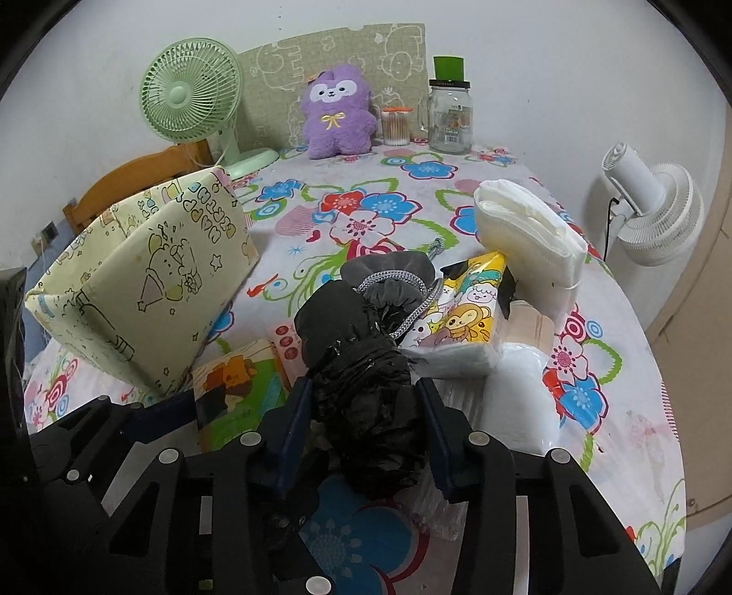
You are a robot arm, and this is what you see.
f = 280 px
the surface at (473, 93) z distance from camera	0.434 m.
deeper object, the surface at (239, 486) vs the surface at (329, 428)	The surface at (329, 428).
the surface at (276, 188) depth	0.385 m.
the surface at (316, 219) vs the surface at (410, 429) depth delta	0.191 m.
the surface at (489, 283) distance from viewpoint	0.137 m.
